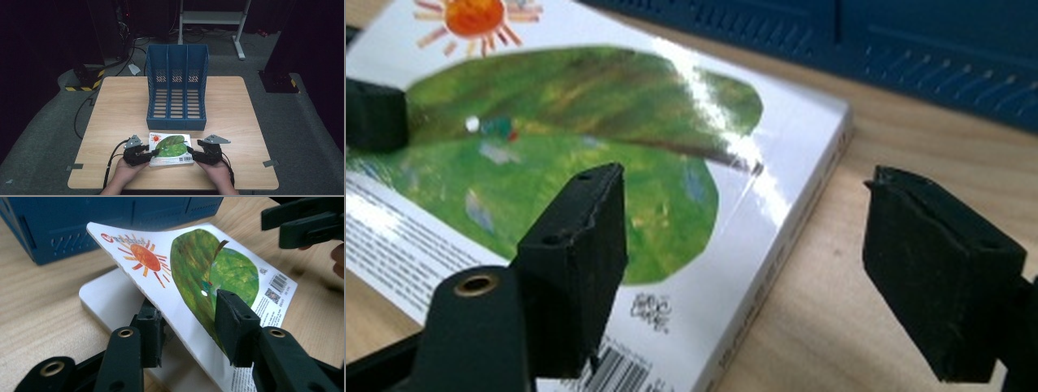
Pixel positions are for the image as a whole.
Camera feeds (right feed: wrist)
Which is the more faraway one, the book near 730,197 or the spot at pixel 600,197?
book near 730,197
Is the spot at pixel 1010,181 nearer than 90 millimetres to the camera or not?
No
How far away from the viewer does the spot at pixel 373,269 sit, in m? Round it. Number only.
0.16
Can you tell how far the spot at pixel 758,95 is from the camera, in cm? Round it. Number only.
16
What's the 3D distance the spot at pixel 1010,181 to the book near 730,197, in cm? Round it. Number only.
9
